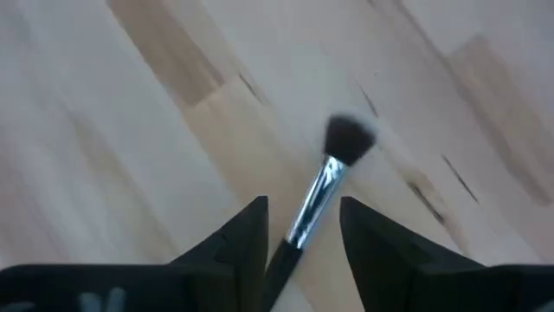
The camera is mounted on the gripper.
In the photo, the slim makeup brush is found to the right of the gripper.
In the pointing direction, the distance still to close between the jaws and the black handle is 0.023 meters.
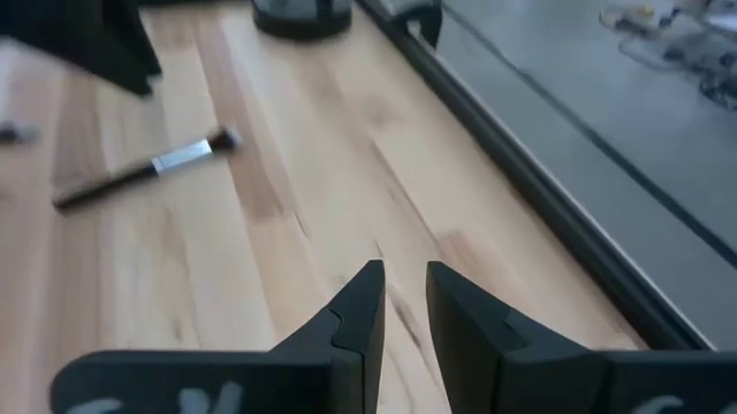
In the photo, the slim makeup brush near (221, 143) is found to the left of the gripper.
In the pointing direction, the distance still to close between the jaws and the slim makeup brush is 0.227 meters.
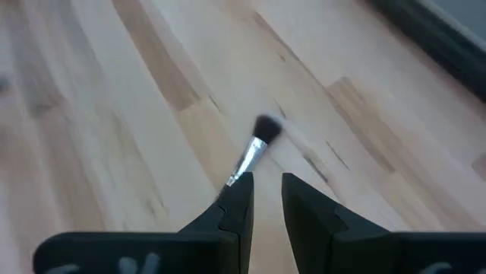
In the photo, the silver-handled fluffy brush is found to the right of the gripper.
In the pointing direction, the distance still to close between the jaws and the silver-handled fluffy brush is 0.110 meters.
